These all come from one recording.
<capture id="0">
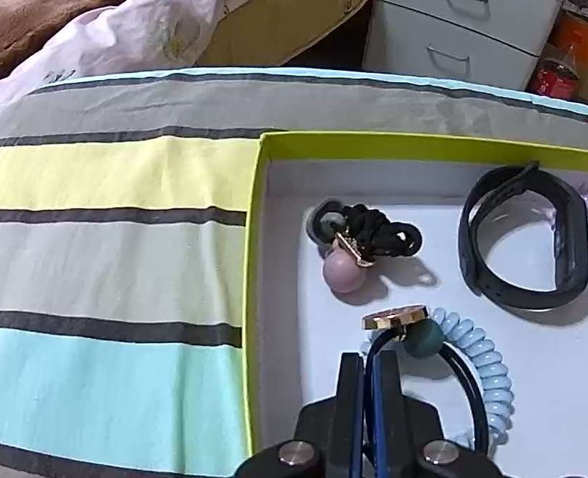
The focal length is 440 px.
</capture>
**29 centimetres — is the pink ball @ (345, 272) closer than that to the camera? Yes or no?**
Yes

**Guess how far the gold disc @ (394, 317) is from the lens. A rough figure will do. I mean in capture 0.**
13 centimetres

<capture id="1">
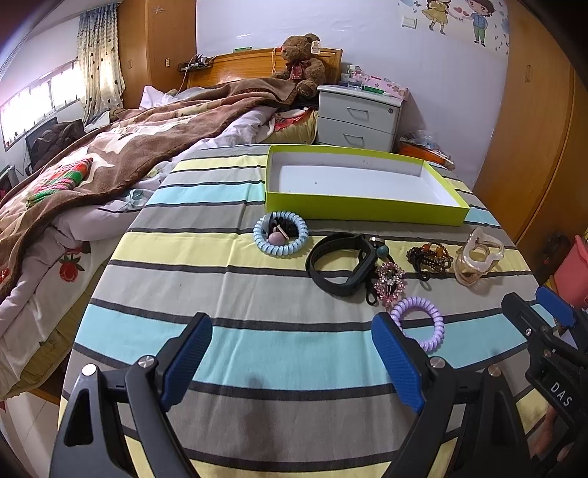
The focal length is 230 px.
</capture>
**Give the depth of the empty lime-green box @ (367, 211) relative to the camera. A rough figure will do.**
24 centimetres

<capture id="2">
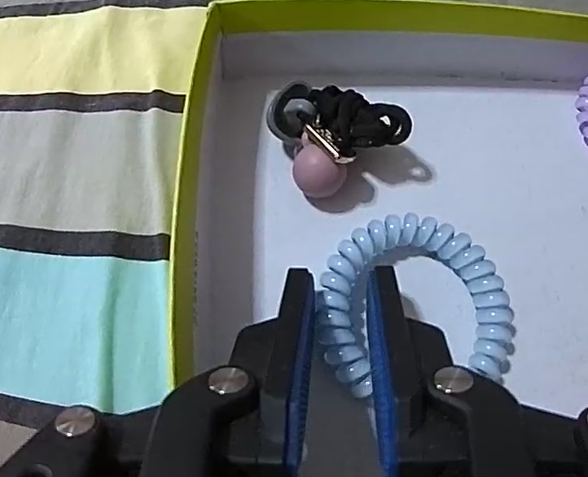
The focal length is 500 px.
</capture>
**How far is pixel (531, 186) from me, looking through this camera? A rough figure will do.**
15 centimetres

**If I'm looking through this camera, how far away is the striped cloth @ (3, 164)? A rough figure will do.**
15 centimetres

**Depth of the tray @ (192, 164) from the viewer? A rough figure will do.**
12 centimetres

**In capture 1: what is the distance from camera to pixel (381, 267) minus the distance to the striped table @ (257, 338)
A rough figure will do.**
4 centimetres

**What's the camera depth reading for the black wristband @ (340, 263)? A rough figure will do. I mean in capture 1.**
21 centimetres

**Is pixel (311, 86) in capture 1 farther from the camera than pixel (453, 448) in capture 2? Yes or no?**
Yes

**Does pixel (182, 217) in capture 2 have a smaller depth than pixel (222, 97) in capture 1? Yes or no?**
Yes

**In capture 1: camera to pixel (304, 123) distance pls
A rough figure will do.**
97 centimetres

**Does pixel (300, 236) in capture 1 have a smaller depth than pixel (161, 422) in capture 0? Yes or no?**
No

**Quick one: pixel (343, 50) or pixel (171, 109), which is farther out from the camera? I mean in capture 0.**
Pixel (343, 50)

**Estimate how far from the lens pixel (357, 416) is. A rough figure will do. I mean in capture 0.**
9 centimetres

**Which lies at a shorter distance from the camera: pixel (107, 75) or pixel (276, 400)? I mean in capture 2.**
Pixel (276, 400)

